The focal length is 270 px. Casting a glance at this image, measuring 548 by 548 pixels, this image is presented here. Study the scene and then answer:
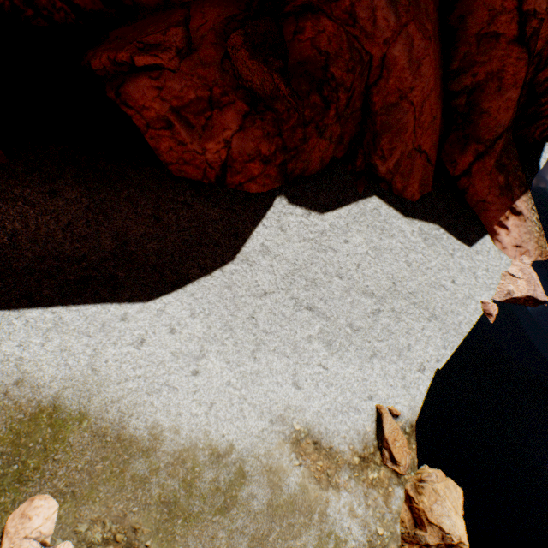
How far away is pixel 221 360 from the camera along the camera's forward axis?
6.95 m

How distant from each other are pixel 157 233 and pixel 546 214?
2007 centimetres

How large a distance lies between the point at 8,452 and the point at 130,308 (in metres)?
3.42

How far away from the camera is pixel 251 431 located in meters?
6.40

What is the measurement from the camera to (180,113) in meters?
7.81

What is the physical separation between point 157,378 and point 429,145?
40.8ft

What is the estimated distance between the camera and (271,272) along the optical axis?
26.6ft

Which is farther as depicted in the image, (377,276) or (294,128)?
(377,276)

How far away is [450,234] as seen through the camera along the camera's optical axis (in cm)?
1127

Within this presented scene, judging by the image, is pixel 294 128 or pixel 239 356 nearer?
pixel 239 356

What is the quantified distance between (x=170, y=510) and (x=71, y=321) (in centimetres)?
467

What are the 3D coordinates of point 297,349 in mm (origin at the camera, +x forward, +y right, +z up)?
(7605, 654, -2103)

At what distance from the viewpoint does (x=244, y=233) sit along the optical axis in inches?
325

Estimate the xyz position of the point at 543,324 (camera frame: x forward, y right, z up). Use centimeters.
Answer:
(1115, 1096, -204)

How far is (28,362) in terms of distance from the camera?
6.03 metres

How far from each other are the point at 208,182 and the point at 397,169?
6.87 meters

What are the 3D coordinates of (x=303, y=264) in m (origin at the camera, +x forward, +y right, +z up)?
(8.47, 0.91, 0.30)

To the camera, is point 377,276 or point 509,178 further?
point 509,178

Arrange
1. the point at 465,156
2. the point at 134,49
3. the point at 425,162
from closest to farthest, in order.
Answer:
the point at 134,49 → the point at 425,162 → the point at 465,156

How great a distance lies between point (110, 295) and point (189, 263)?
2119 mm

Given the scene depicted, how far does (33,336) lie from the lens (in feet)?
20.6

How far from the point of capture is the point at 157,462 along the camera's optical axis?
568 cm

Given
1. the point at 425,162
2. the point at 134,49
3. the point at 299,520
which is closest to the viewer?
the point at 299,520
